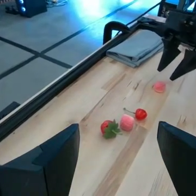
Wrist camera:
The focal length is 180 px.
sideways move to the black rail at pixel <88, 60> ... 5 cm to the left.
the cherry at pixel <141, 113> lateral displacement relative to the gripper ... 7 cm to the right.
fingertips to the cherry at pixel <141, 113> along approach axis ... 24 cm.
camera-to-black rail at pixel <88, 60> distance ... 52 cm.
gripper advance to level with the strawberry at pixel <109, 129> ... 19 cm.
